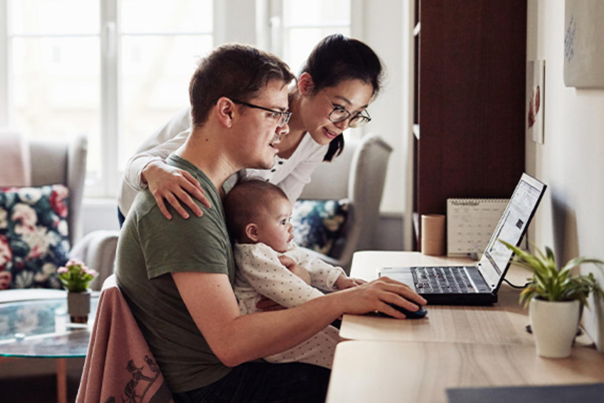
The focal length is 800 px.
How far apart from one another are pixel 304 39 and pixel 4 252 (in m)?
1.85

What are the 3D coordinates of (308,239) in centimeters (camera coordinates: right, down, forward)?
(3, 17, 370)

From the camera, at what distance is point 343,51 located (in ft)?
6.83

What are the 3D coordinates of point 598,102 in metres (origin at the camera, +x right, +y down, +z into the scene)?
(0.52, -0.17, 1.40)

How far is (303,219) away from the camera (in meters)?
3.74

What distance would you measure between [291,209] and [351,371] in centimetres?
67

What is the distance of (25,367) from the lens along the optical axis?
3209mm

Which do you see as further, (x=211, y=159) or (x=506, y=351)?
(x=211, y=159)

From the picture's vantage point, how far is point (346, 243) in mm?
3682

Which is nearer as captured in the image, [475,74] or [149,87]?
[475,74]

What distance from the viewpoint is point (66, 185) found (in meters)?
3.76

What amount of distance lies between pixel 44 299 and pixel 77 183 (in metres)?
0.77

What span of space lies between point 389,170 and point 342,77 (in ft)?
7.08

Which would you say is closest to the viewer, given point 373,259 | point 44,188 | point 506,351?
point 506,351

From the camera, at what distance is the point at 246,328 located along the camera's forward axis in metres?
1.43

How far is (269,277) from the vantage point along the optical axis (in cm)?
164

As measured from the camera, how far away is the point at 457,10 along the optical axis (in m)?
2.38

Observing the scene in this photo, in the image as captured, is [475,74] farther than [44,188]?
No

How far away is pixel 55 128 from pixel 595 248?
139 inches

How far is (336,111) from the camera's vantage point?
209 centimetres

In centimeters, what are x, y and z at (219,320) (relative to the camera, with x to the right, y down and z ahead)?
(-14, 21, 141)

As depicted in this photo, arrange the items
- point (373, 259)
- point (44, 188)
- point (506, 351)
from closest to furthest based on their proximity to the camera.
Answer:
1. point (506, 351)
2. point (373, 259)
3. point (44, 188)

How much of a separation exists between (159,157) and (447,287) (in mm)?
750
